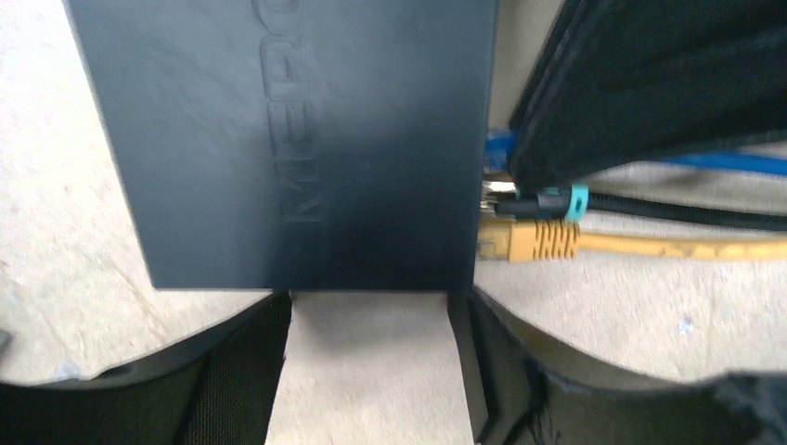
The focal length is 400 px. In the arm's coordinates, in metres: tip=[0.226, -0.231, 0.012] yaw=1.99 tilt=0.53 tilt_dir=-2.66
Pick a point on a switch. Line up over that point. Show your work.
Switch: at (278, 139)
Going straight down, the gripper lands at: (379, 287)
Offset right in the image: about -0.023 m
Offset up in the image: about 0.057 m
Image right, in the arm's axes = (cos(yaw), sin(yaw)) = (cos(1.99), sin(1.99)) = (-0.407, 0.913)
Image up, in the arm's axes = (-sin(yaw), cos(yaw)) = (-0.913, -0.407)
Move = offset right * image right + offset up * image up = -0.023 * (-0.407, 0.913) + 0.057 * (-0.913, -0.407) = (-0.043, -0.044) m
Goal = tip + move = (0.226, -0.231) + (-0.043, -0.044) = (0.183, -0.275) m
Distance to move = sqrt((-0.043)^2 + (-0.044)^2) = 0.062 m
Already lined up (within 0.02 m)? 0.062 >= 0.02, so no
